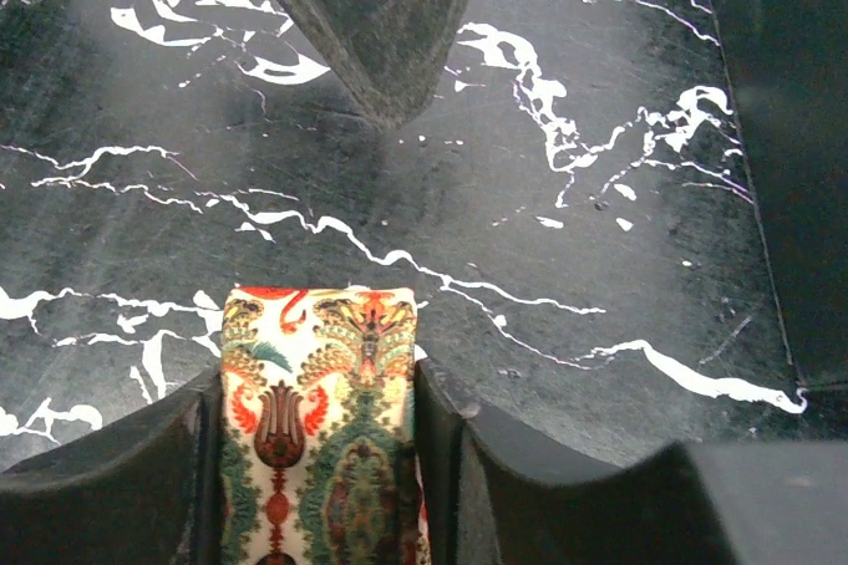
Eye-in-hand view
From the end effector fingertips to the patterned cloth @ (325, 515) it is 0.046 m.
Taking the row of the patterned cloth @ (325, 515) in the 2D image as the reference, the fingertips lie above it.
